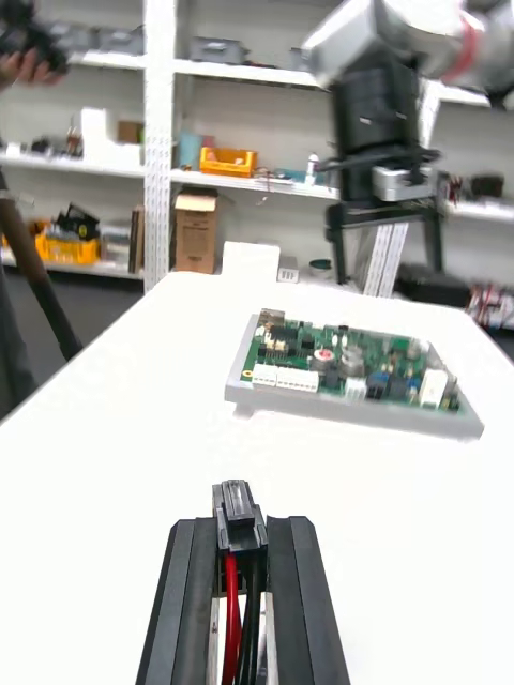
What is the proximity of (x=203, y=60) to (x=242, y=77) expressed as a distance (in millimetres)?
223

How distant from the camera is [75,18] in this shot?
2388 millimetres

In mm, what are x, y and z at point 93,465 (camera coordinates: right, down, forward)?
(-170, 132, 445)

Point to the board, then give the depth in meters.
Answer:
(348, 368), 0.355 meters

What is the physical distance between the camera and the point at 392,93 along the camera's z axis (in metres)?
0.396

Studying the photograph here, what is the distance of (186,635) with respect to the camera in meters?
0.074

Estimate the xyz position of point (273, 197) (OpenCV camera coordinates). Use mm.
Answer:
(138, -980, 2862)

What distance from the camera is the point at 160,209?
2.610 meters

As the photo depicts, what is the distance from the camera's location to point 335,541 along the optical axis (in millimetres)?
388

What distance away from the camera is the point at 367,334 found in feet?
1.506

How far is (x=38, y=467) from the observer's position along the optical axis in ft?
1.421

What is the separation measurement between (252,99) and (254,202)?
24.97 inches

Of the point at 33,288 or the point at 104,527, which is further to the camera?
the point at 33,288

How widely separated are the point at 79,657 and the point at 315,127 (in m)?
2.960

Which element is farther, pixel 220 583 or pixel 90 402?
pixel 90 402

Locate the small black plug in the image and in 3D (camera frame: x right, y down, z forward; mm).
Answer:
(238, 517), at (-4, 43, 102)

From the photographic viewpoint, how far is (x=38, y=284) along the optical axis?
0.892 meters

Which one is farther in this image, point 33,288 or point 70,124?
point 70,124

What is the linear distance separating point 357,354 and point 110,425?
1.023 ft
